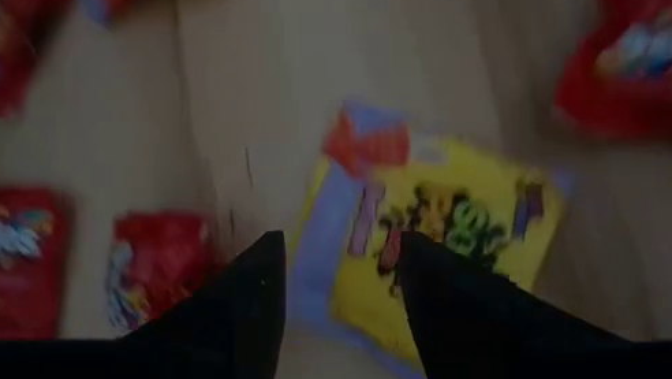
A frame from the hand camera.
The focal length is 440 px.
pixel (x=100, y=123) depth (from camera) = 188 millimetres
nearer of pixel (x=47, y=92) and pixel (x=537, y=8) = pixel (x=537, y=8)
range to pixel (x=205, y=288) = 74 millimetres
pixel (x=404, y=316) z-depth = 145 millimetres
sensor-to-pixel (x=549, y=207) distance = 143 millimetres
